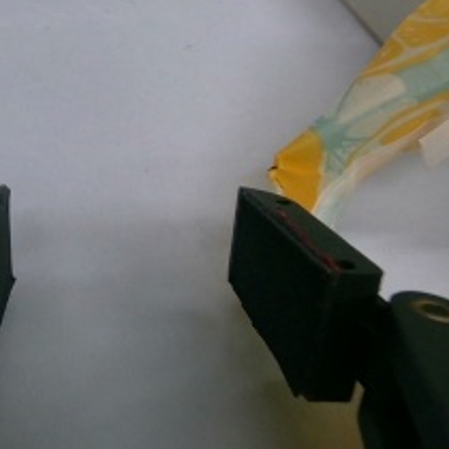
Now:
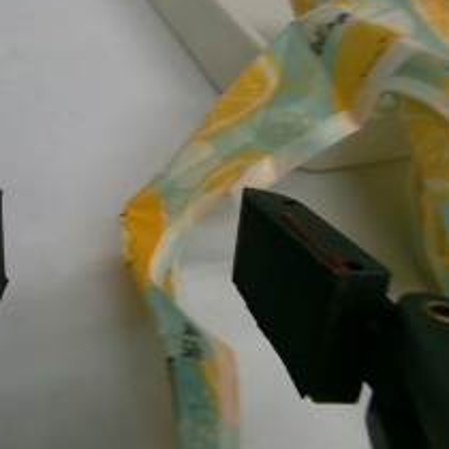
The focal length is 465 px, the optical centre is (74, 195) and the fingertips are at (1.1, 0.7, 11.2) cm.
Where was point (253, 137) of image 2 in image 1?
out of view
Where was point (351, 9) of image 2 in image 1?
out of view
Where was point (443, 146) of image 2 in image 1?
out of view
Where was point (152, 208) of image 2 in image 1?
[310, 162]
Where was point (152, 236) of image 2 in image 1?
[307, 196]
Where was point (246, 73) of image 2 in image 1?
out of view
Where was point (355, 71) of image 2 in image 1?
out of view
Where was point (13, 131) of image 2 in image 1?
[117, 67]
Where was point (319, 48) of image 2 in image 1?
out of view
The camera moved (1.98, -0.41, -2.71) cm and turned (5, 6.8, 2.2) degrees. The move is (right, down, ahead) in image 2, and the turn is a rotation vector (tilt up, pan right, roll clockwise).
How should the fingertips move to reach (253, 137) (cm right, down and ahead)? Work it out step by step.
In image 1: out of view, so can't triangulate
Depth ≈ 14.6 cm
Right of the camera = (x - centre x) · depth / focal length = (253 - 74) · 14.6 / 465 = 5.6 cm
Down from the camera = (y - centre y) · depth / focal length = (137 - 195) · 14.6 / 465 = -1.8 cm
From the fingertips = (right, down, depth) - fingertips = (5.6, -1.8, 14.6) - (1.1, 0.7, 11.2) = (4.5, -2.5, 3.4) cm
If I closed now, would that point be between the fingertips? no
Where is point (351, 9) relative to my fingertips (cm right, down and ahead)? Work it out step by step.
In image 1: out of view, so can't triangulate
Depth ≈ 14.8 cm
Right of the camera = (x - centre x) · depth / focal length = (351 - 74) · 14.8 / 465 = 8.8 cm
Down from the camera = (y - centre y) · depth / focal length = (9 - 195) · 14.8 / 465 = -5.9 cm
From the fingertips = (right, down, depth) - fingertips = (8.8, -5.9, 14.8) - (1.1, 0.7, 11.2) = (7.7, -6.6, 3.6) cm
If I closed now, would that point be between the fingertips? no
